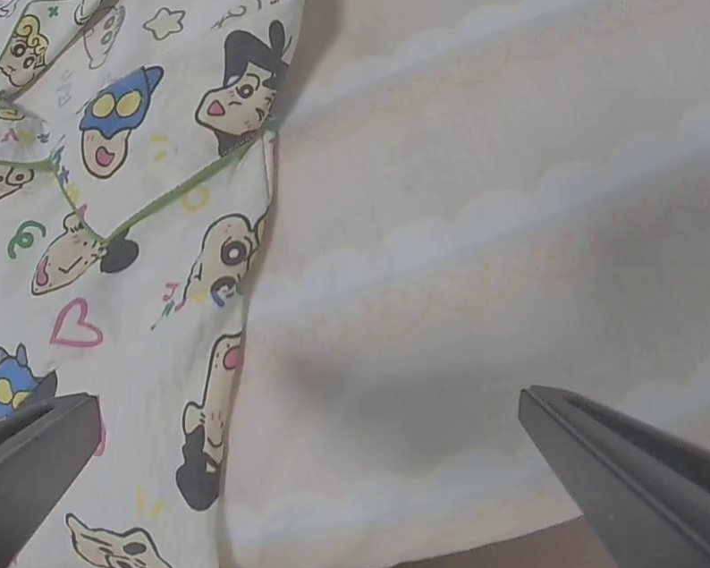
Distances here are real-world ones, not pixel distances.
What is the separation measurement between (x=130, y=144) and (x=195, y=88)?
0.037 metres

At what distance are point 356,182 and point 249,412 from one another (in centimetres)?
8.9

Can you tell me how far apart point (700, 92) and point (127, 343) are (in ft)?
0.769

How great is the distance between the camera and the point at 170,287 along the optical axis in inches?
6.56

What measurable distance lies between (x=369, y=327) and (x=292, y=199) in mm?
55

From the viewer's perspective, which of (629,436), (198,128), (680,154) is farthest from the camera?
(198,128)

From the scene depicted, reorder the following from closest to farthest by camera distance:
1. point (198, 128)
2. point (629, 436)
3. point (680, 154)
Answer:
point (629, 436)
point (680, 154)
point (198, 128)

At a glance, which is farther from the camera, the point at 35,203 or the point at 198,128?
the point at 35,203

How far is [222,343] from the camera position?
160mm

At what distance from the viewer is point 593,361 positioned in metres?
0.140

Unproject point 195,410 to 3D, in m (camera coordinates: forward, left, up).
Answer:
(0.156, 0.054, -0.045)

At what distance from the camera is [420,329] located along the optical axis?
152mm

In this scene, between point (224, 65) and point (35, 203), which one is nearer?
point (224, 65)

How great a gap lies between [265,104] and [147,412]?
0.124m

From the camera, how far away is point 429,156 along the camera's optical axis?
0.161 meters

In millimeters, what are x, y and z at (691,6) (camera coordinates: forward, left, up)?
(146, -143, 103)

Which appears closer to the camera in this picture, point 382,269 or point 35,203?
point 382,269

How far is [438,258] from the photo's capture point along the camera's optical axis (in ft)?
0.505

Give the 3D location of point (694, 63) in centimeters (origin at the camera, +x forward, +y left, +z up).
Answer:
(14.3, -13.3, 7.5)

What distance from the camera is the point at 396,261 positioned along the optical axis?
0.156 metres

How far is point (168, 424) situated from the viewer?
15.6cm

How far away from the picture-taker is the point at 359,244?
0.160 metres

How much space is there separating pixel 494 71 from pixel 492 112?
1.8cm
